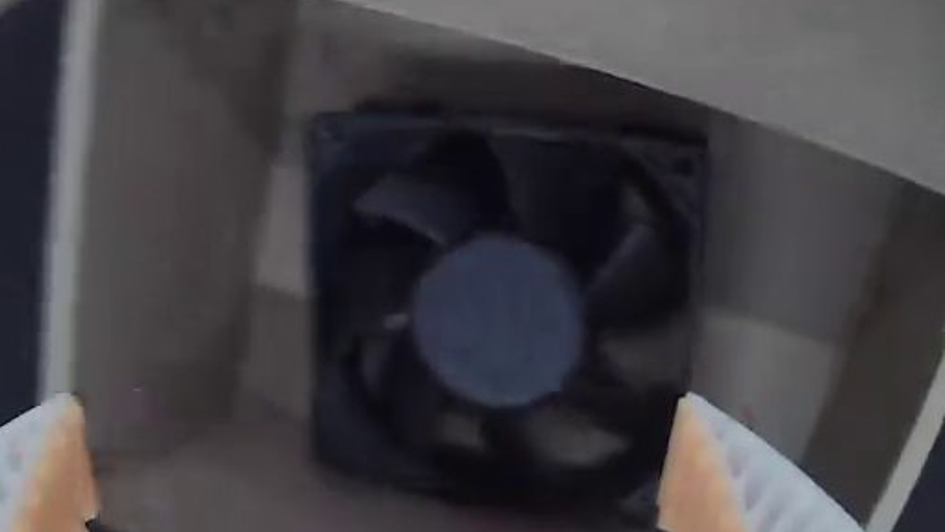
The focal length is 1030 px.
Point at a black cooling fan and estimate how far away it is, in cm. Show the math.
Location: (506, 310)
Edge pixels: (316, 297), (689, 329)
Size in pixels = sqrt((689 - 316)^2 + (329 - 297)^2) = 374 px
Physical size ≈ 9.3 cm
Distance = focal length * physical size / size in pixels = 1030 * 9.3 / 374 = 25.6 cm
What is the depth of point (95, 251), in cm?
22.0
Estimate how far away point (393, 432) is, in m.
0.263
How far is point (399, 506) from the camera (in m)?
0.264
